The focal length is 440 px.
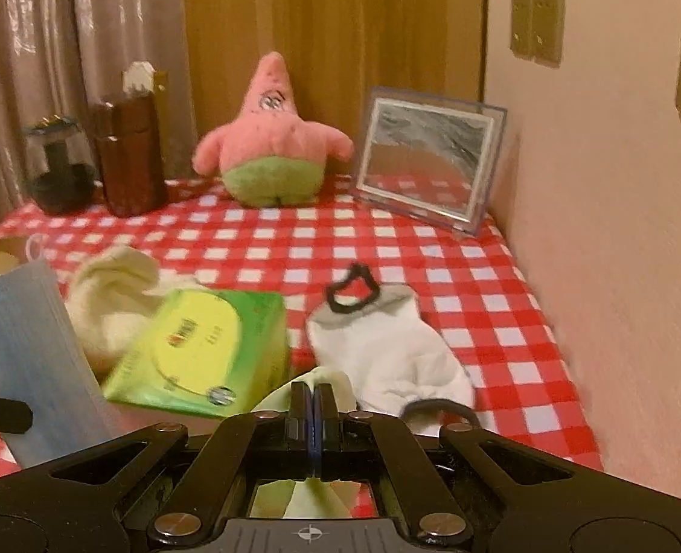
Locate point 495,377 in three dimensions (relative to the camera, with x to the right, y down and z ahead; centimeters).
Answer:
(13.8, 8.8, 37.6)

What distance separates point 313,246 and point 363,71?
13.21 inches

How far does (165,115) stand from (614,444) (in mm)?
1269

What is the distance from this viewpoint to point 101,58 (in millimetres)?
1443

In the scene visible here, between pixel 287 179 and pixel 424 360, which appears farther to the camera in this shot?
pixel 287 179

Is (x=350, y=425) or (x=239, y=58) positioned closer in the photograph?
(x=350, y=425)

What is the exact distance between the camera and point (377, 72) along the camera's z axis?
0.700m

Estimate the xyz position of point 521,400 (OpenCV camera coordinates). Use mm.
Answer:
(154, 103, 349)

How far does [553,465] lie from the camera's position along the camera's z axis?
70mm

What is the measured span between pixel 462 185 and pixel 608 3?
13.01 inches

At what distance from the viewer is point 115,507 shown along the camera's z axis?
5.5cm

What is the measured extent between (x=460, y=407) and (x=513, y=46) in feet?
1.595

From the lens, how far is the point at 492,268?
526mm

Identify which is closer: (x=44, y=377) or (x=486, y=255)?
(x=44, y=377)

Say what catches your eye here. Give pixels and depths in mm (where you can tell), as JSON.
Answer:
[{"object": "brown canister", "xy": [130, 159], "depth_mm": 640}, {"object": "pink star plush", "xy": [274, 140], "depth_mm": 623}, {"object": "dark glass jar", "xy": [60, 165]}, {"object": "mask", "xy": [27, 346], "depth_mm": 202}, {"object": "white sock", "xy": [389, 346], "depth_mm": 353}, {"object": "red checked tablecloth", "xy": [431, 243], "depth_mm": 580}]

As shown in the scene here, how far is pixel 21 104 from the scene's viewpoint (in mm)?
1520

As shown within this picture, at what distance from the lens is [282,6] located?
641 millimetres

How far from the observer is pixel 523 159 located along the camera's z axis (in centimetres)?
53.6
